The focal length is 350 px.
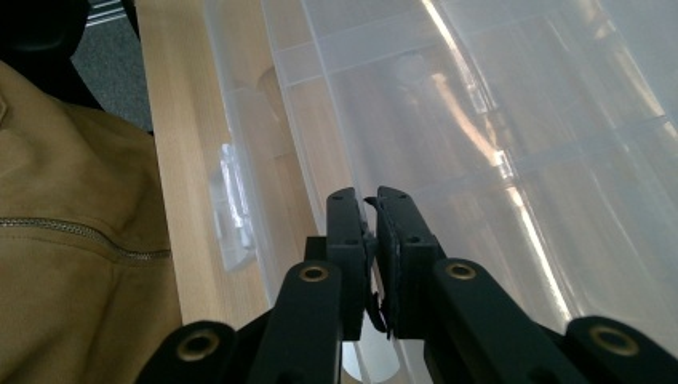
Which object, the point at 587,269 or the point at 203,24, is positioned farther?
the point at 203,24

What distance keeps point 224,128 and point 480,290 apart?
296 millimetres

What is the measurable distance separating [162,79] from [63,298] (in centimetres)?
21.5

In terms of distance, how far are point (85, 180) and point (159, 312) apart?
12.0 cm

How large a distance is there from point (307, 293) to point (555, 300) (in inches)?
9.55

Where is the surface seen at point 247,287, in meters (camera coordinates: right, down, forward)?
(-0.072, 0.075, 0.273)

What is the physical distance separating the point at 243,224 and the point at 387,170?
0.410 ft

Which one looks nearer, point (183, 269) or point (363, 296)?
point (363, 296)

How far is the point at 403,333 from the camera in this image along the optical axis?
0.265ft

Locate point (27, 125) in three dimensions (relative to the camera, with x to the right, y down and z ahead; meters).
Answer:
(-0.240, -0.051, 0.267)

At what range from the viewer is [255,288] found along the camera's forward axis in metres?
0.273

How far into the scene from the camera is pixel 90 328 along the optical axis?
23.6 centimetres

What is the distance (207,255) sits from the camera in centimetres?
28.4

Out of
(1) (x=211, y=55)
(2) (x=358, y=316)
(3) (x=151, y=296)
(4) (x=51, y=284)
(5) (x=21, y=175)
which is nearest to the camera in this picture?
(2) (x=358, y=316)

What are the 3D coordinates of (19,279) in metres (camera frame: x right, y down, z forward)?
(-0.188, 0.052, 0.204)

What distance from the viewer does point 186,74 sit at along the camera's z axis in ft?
1.112

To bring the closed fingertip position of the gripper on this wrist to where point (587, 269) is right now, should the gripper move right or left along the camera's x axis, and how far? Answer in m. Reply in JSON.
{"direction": "right", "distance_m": 0.167}

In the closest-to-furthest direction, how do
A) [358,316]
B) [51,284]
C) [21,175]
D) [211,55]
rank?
[358,316]
[51,284]
[21,175]
[211,55]

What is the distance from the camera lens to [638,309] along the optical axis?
234 millimetres

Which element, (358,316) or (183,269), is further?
(183,269)

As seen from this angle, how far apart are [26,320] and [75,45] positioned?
26.3cm

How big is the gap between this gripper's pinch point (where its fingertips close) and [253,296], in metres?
0.191

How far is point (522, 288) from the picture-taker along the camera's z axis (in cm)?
24.3

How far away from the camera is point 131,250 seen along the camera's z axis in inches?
11.79

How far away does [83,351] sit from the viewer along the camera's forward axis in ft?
0.753

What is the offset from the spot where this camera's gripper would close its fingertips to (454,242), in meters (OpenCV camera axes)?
(0.076, 0.030, 0.141)

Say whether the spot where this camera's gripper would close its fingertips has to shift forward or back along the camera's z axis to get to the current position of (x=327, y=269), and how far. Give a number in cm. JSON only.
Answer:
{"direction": "back", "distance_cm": 4.1}
